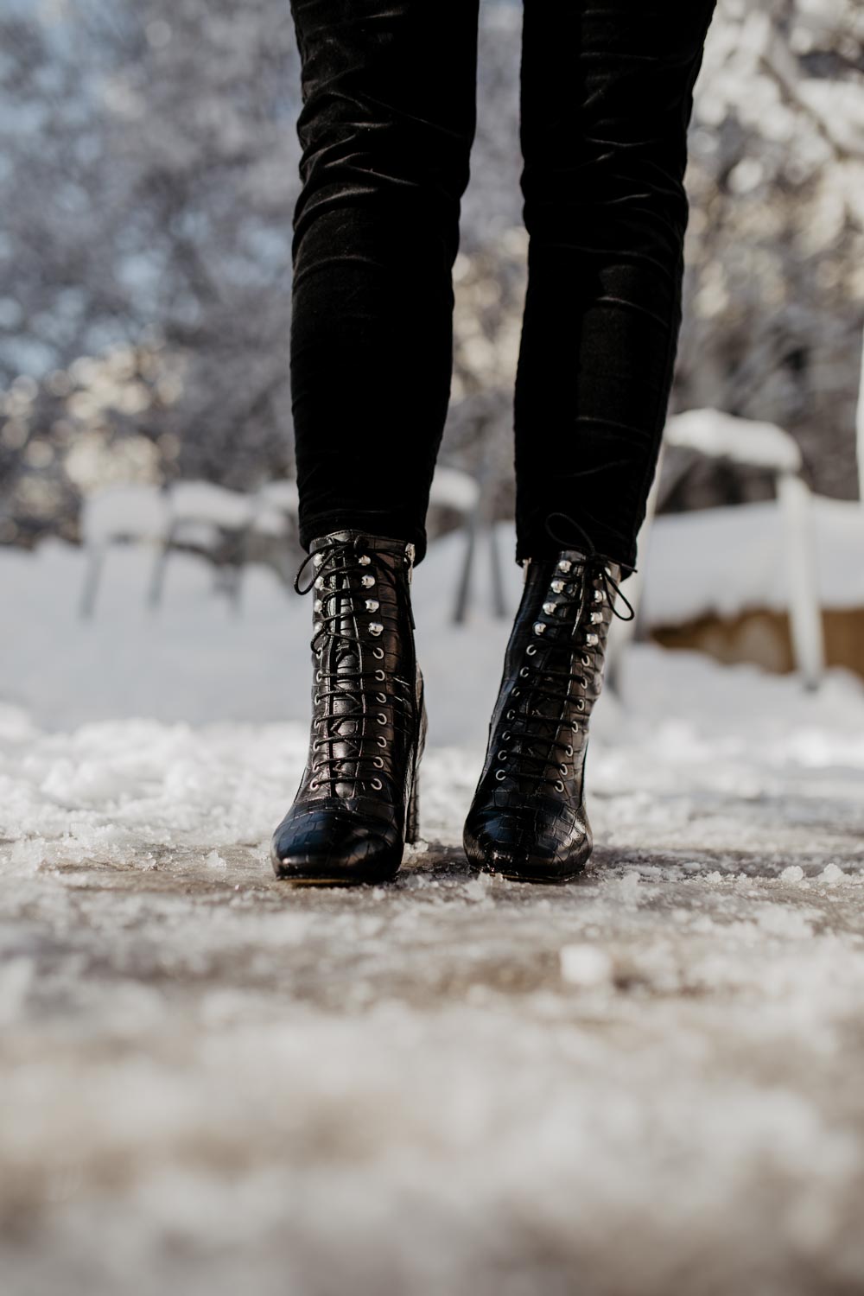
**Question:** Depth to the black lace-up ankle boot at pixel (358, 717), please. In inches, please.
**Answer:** Close to 38.9 inches.

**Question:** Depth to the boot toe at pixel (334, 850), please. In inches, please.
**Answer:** Close to 36.6 inches.

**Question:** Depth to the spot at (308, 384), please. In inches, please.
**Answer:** Close to 39.9 inches.

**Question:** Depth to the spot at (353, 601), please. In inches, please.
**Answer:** Close to 39.4 inches.

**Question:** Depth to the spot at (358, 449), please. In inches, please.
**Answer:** Close to 39.3 inches.

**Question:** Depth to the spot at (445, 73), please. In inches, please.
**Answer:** Close to 39.7 inches.

